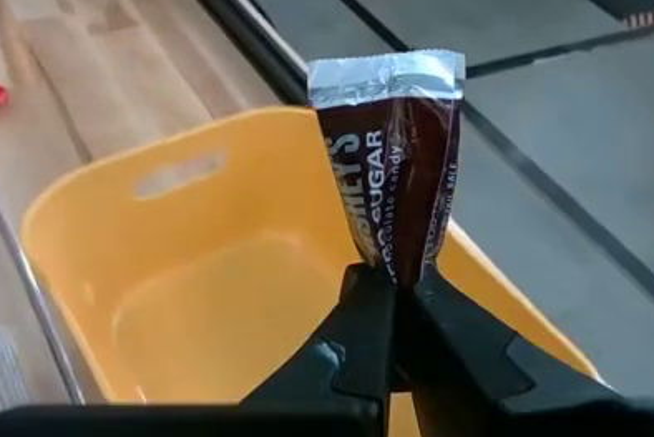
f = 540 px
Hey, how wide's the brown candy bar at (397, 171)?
0.022 meters

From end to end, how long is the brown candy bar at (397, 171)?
0.038 meters

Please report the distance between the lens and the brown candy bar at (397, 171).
0.094 meters

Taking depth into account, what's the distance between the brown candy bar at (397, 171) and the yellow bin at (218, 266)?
0.208 meters

